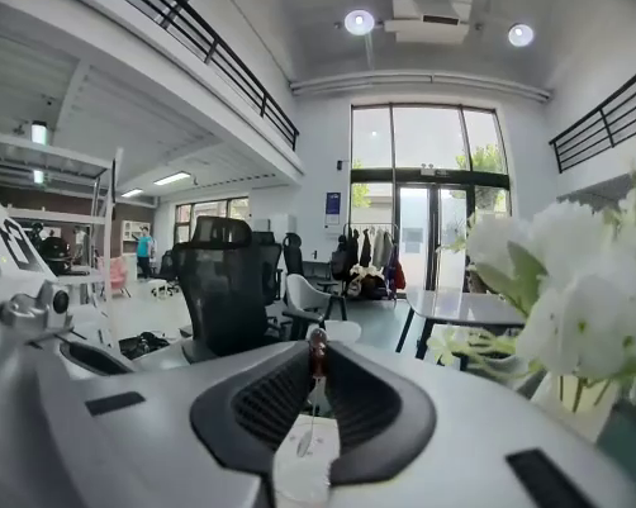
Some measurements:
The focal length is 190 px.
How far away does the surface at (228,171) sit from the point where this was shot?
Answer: approx. 3.822 m
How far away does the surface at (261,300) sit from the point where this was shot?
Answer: approx. 1.078 m
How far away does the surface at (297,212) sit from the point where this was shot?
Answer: approx. 4.028 m
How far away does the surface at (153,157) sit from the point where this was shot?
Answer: approx. 2.735 m
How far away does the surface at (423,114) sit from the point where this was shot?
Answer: approx. 3.406 m
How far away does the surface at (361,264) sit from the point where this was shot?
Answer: approx. 3.590 m
